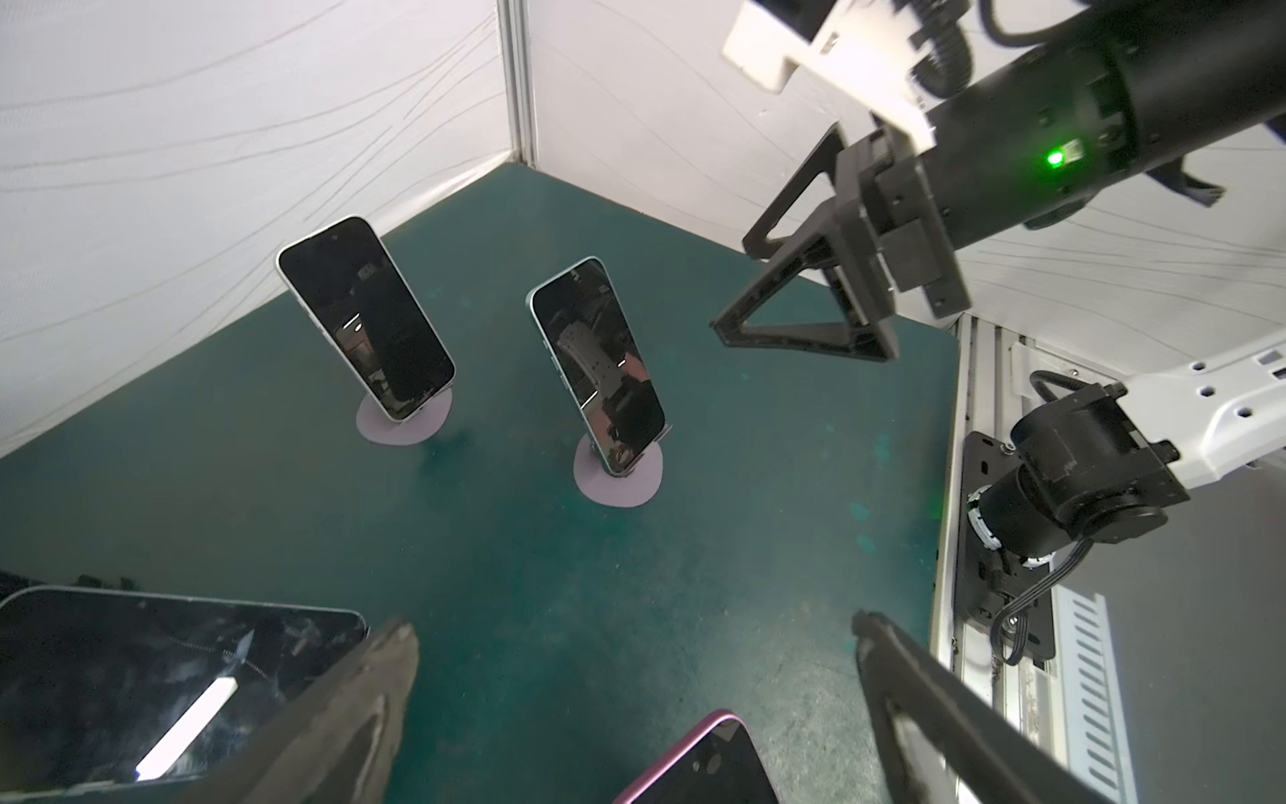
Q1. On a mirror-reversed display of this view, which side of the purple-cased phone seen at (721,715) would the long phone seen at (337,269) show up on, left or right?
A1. Right.

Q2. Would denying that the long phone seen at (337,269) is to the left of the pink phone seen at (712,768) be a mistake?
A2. Yes.

